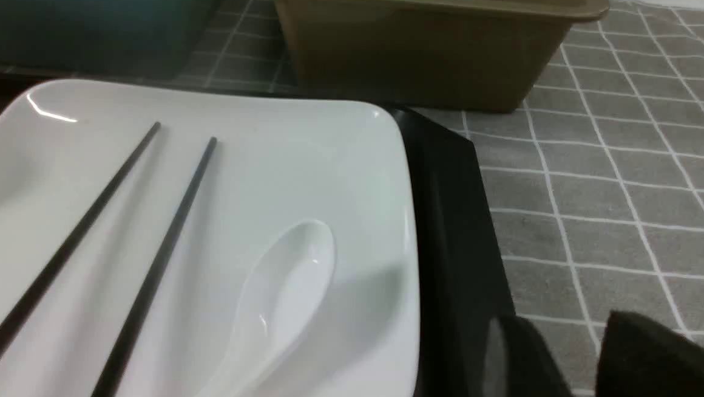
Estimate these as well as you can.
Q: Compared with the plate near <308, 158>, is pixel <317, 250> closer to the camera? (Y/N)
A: Y
